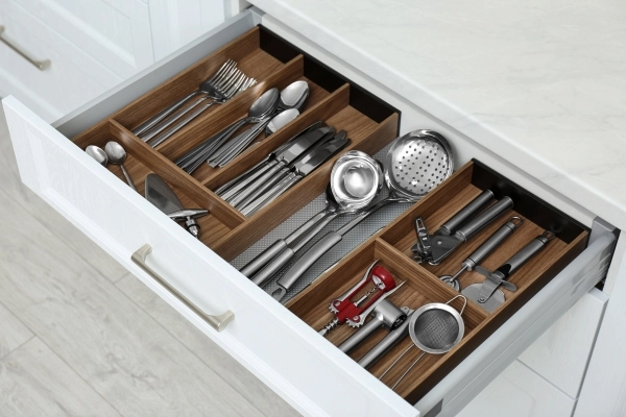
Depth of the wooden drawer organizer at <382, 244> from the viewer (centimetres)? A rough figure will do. Estimated at 182 centimetres.
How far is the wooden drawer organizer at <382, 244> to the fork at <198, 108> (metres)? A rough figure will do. I get 0.40 metres.
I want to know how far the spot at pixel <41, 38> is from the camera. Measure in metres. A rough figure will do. Approximately 2.63 metres.
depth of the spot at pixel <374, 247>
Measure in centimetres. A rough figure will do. Looks like 183 centimetres.
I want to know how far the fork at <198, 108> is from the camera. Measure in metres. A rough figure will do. Maybe 2.05 metres.
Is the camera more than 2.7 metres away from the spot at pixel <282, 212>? nope
